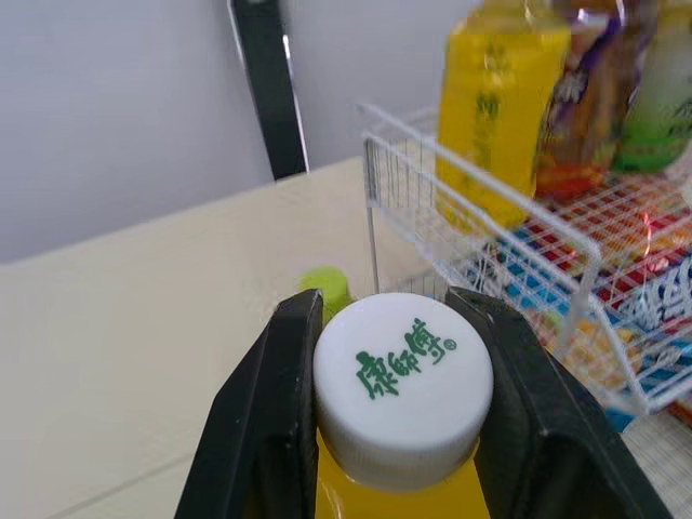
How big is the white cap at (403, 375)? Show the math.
Physical span ~ 3.4 cm
Opposite edges: (403, 294), (403, 490)
Span in pixels = 490 - 294 = 196 px
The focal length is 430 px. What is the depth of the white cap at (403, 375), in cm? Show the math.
Distance from the camera = focal length * physical span / span in pixels = 430 * 3.4 / 196 = 7.5 cm
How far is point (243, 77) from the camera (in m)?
0.693
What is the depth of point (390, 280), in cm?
47.2
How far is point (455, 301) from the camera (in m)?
0.092
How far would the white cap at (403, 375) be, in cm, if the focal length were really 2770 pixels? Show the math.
Distance from the camera = focal length * physical span / span in pixels = 2770 * 3.4 / 196 = 48.1 cm
